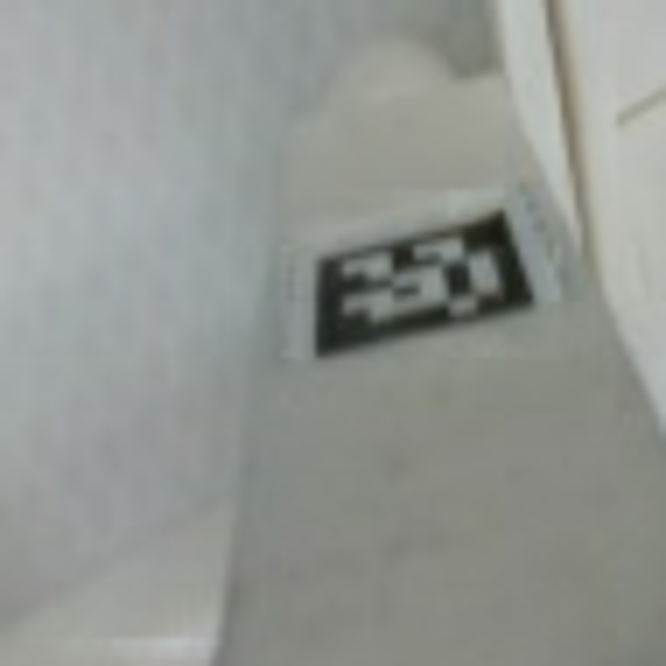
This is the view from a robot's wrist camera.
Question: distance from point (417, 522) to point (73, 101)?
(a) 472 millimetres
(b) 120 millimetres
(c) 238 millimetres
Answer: b

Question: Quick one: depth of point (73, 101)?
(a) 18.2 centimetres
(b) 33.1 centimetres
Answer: a

